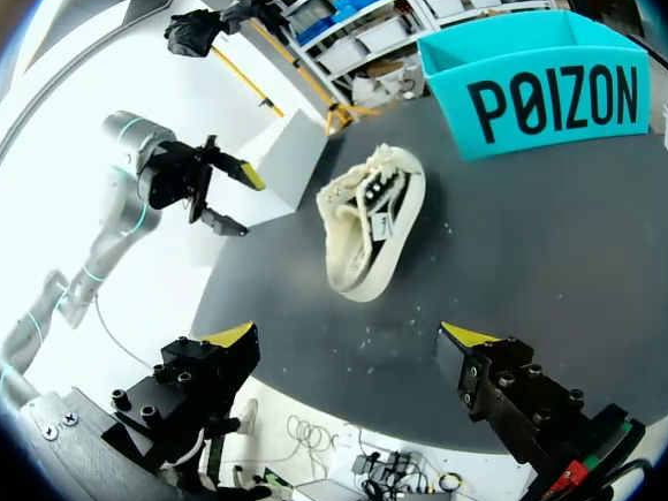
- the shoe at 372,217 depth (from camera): 30 centimetres
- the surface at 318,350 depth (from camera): 33 centimetres
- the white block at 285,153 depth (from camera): 56 centimetres
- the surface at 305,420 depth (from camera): 106 centimetres
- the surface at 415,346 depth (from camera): 25 centimetres
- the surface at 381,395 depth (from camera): 24 centimetres
